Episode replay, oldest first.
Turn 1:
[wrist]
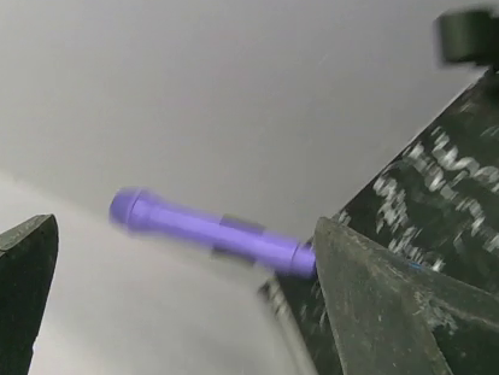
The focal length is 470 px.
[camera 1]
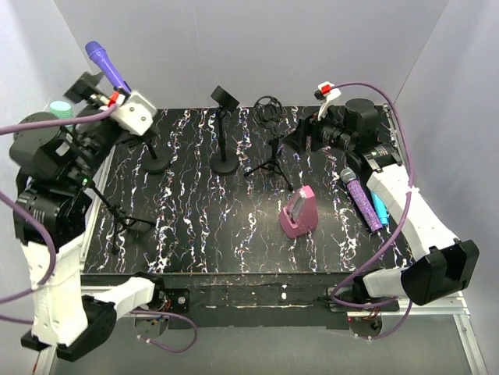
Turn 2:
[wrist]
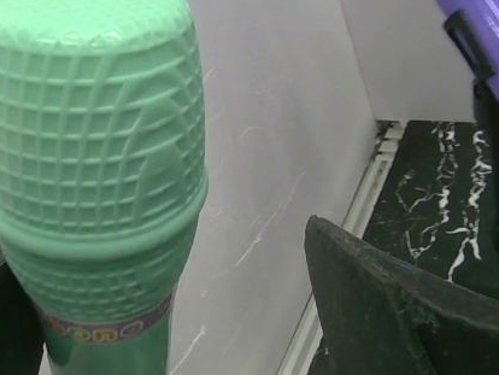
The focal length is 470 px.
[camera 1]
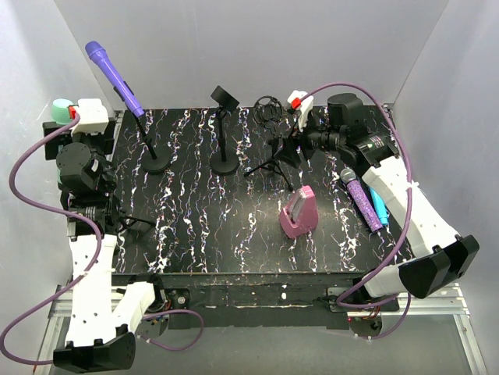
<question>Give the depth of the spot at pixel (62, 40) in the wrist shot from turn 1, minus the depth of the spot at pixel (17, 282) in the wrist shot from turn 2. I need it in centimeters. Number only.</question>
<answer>50.9</answer>
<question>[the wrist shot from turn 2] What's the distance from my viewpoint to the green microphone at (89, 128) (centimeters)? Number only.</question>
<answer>6.7</answer>
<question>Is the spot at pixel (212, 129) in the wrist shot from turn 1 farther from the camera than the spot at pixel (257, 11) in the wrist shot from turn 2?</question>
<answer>yes</answer>
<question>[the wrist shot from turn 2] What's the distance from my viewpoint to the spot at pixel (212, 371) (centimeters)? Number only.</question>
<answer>49.8</answer>
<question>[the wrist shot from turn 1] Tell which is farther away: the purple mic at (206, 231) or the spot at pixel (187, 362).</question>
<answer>spot at pixel (187, 362)</answer>
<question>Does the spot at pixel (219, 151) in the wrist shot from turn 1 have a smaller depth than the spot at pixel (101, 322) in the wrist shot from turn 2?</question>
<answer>no</answer>
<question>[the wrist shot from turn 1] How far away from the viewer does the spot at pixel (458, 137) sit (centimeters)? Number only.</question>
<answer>78.0</answer>
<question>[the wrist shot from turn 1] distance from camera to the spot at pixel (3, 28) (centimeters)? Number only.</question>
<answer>58.2</answer>
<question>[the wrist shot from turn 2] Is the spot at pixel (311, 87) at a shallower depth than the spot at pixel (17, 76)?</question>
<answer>no</answer>
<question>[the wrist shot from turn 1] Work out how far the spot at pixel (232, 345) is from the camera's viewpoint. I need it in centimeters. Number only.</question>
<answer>76.9</answer>
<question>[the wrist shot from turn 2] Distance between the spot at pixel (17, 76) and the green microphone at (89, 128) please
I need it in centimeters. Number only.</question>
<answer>1.2</answer>
